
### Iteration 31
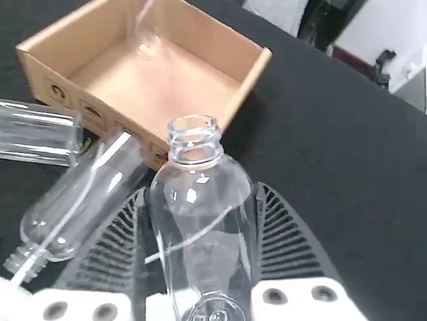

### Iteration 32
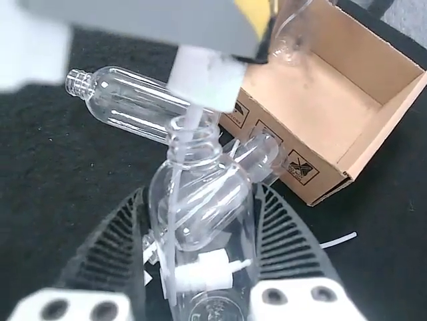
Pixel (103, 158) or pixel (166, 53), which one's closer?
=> pixel (103, 158)
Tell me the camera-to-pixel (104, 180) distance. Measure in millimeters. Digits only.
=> 208
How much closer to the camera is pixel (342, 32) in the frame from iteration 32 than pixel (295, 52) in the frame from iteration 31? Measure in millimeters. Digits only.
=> 113
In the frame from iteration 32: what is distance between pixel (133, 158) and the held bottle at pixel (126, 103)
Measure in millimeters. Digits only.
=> 41
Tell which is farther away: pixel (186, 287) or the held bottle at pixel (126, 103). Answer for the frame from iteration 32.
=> held bottle at pixel (126, 103)
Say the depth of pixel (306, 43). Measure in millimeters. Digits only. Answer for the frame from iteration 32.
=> 312
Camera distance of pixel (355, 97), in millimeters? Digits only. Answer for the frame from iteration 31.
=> 395
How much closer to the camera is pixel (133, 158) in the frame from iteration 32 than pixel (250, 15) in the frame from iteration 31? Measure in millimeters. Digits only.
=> 208
